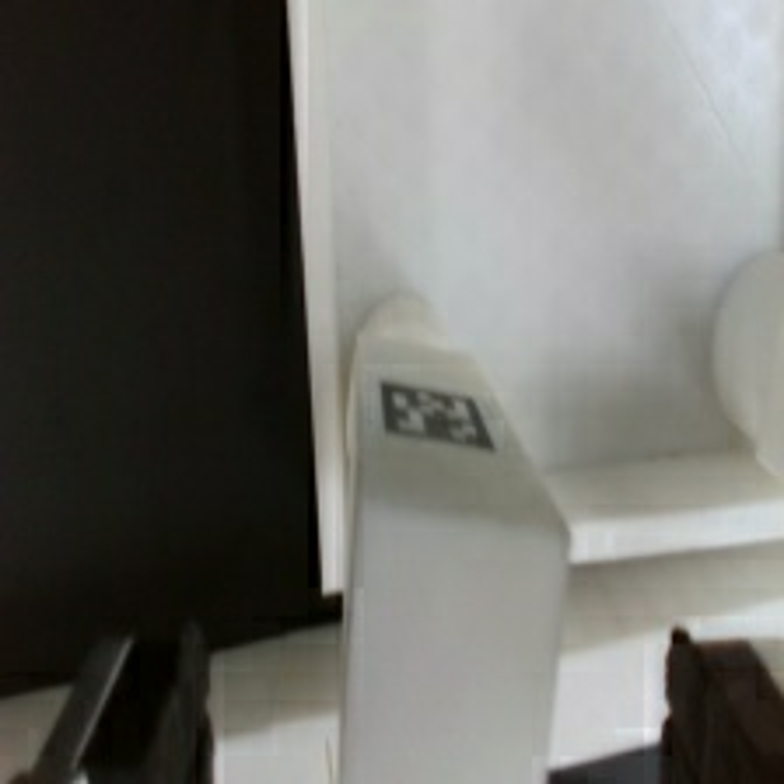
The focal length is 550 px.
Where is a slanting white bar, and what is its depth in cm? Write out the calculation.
Location: (460, 575)
Endpoints: (354, 541), (564, 548)
Span in the image = sqrt((564 - 354)^2 + (548 - 541)^2) = 210 px
Actual span ≈ 3.1 cm
Distance = focal length * actual span / span in the image = 550 * 3.1 / 210 = 8.1 cm
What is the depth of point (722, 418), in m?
0.178
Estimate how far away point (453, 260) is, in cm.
16.9
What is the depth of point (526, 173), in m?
0.166
